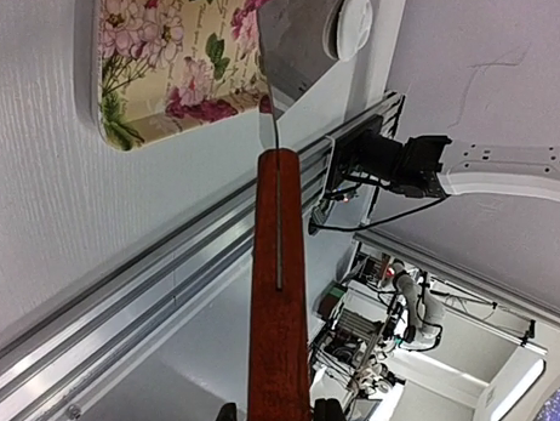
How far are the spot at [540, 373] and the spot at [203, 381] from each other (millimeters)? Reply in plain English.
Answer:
The distance from the spot at [540, 373] to the spot at [203, 381] is 4307 mm.
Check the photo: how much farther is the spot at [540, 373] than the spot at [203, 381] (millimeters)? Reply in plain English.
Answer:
The front-to-back separation from the spot at [203, 381] back to the spot at [540, 373] is 2980 mm.
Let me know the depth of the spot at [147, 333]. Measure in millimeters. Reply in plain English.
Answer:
The range from the camera to the spot at [147, 333] is 300 mm.
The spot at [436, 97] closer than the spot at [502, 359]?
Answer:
Yes.
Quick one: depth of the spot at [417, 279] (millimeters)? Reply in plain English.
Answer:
In camera coordinates, the spot at [417, 279] has a depth of 2207 mm.
